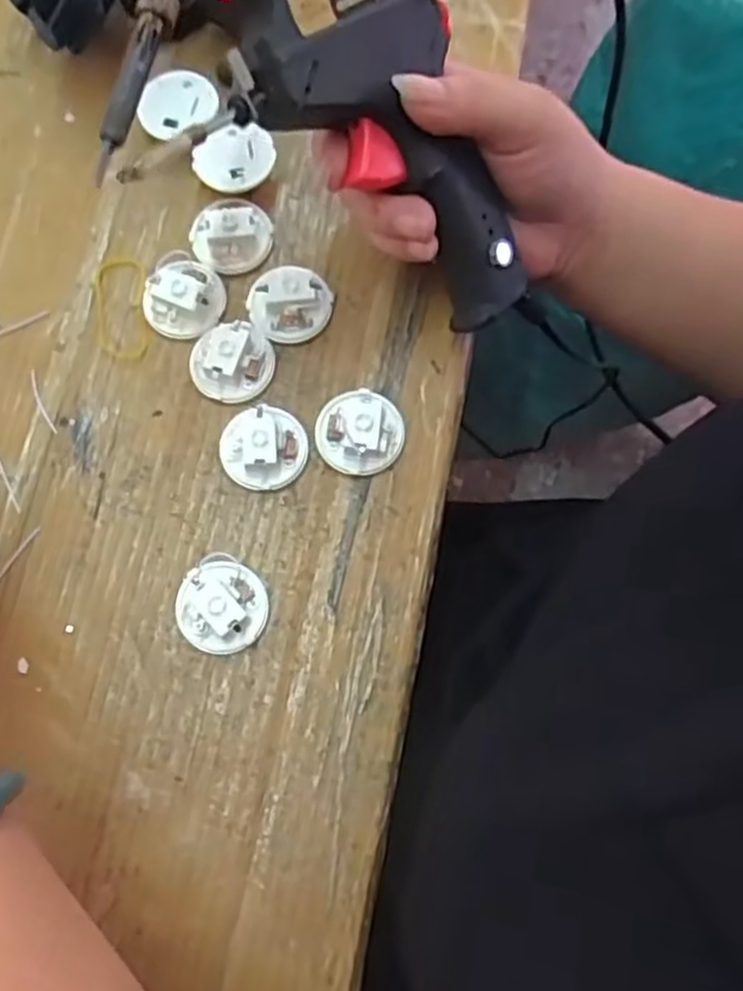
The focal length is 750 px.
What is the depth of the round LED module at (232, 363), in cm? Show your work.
Edges: (188, 364), (276, 363)
Real size ≈ 4.0 cm
Size in pixels = √((276 - 188)² + (364 - 363)²) = 88 px
Depth = focal length · real size / size in pixels = 750 · 4.0 / 88 = 34.1 cm
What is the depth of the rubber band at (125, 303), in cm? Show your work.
Edges: (116, 257), (125, 362)
Real size ≈ 5.0 cm
Size in pixels = √((125 - 116)² + (362 - 257)²) = 105 px
Depth = focal length · real size / size in pixels = 750 · 5.0 / 105 = 35.7 cm
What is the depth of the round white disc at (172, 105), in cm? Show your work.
Edges: (138, 105), (219, 105)
Real size ≈ 3.9 cm
Size in pixels = 219 - 138 = 81 px
Depth = focal length · real size / size in pixels = 750 · 3.9 / 81 = 36.1 cm
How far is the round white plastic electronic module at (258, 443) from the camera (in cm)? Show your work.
Edges: (218, 448), (310, 448)
Real size ≈ 4.0 cm
Size in pixels = 310 - 218 = 92 px
Depth = focal length · real size / size in pixels = 750 · 4.0 / 92 = 32.6 cm
